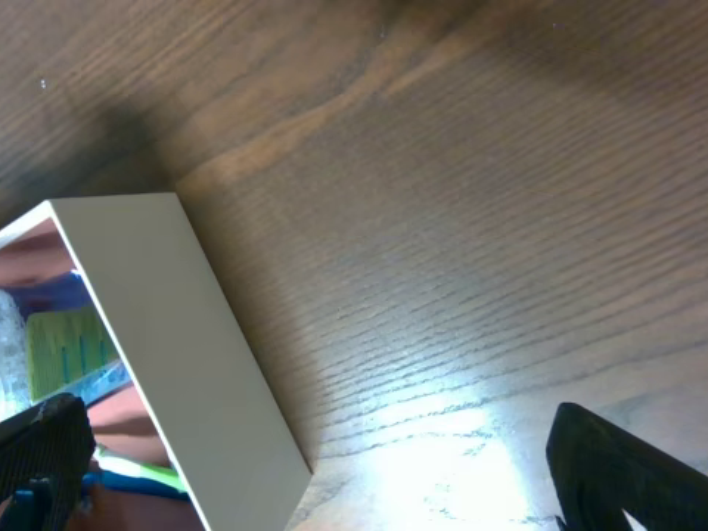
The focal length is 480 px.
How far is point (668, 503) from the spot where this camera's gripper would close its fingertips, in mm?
57

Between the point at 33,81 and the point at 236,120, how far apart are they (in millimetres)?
146

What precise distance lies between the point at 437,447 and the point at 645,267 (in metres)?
0.135

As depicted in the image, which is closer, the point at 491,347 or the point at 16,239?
the point at 16,239

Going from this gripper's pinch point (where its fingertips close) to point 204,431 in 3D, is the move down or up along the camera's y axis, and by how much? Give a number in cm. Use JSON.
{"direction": "down", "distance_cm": 4.2}

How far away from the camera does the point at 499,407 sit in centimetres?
25.1

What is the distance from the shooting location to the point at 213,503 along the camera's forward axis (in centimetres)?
20.1

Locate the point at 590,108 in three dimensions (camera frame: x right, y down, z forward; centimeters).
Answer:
(10.4, -6.9, 21.9)

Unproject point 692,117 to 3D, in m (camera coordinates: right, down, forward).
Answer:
(0.141, -0.062, 0.211)

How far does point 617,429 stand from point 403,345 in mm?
177

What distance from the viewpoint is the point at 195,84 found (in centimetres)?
26.0

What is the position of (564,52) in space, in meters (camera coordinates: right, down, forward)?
(0.092, -0.094, 0.218)

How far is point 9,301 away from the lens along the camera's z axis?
0.195m

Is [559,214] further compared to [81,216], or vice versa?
[559,214]

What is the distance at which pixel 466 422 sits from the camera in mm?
257

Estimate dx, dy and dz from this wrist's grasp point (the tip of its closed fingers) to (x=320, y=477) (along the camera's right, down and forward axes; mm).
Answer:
(-12, 91, 189)

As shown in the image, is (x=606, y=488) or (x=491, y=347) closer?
(x=606, y=488)

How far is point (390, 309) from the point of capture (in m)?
0.256

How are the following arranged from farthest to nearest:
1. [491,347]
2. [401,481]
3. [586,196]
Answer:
[401,481] > [491,347] > [586,196]

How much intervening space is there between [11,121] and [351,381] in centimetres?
27.5

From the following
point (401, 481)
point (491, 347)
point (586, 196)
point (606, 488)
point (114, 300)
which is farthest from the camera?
point (401, 481)

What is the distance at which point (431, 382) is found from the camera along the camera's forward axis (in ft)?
0.845

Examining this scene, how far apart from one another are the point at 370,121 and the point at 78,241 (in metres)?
0.147

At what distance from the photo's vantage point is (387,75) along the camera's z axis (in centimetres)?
23.6

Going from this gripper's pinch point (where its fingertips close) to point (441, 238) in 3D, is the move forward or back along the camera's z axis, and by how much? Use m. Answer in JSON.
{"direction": "forward", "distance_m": 0.149}

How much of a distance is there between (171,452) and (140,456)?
14.6cm

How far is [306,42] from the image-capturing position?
0.794 ft
